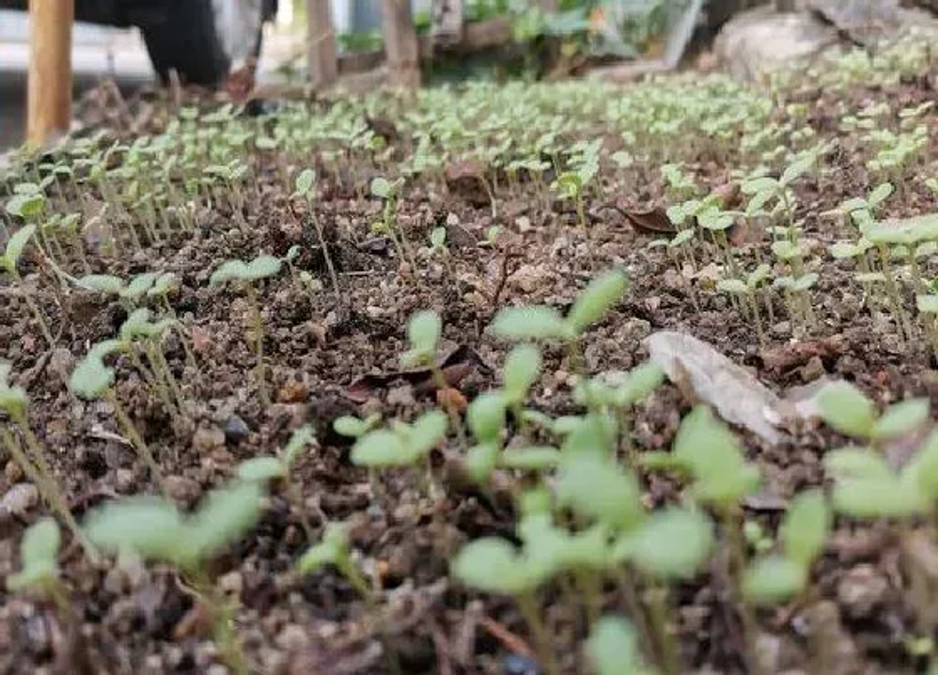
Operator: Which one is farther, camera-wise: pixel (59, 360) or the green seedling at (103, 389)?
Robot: pixel (59, 360)
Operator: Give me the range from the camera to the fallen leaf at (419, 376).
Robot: about 13.5 inches
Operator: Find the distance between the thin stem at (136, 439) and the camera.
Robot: about 12.5 inches
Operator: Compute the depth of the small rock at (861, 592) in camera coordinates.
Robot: about 10.0 inches
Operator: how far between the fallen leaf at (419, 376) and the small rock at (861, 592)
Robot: about 4.5 inches
